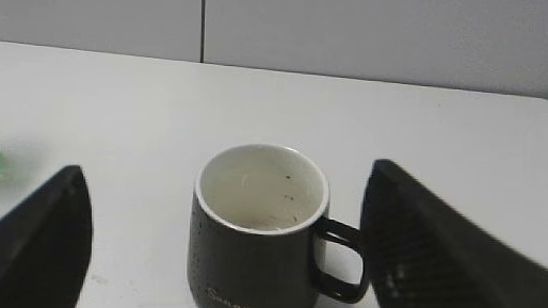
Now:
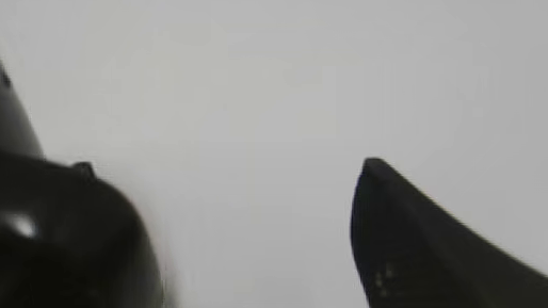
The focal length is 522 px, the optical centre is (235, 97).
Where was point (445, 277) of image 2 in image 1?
on the gripper
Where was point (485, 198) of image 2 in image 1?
hidden
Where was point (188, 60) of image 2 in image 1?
[353, 191]
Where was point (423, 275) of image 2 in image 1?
on the gripper
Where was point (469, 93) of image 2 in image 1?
[494, 230]
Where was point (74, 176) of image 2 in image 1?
on the gripper
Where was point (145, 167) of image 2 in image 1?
hidden
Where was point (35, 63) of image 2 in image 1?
hidden
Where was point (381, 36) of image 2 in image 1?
[452, 194]
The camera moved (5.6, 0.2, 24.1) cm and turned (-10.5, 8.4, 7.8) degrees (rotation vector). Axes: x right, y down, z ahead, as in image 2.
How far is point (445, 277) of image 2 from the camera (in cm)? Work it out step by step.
In image 1: it moves with the camera, so can't triangulate
Depth ≈ 7.8 cm
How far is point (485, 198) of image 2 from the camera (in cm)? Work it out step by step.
In image 1: hidden, so can't triangulate
Depth ≈ 16.2 cm
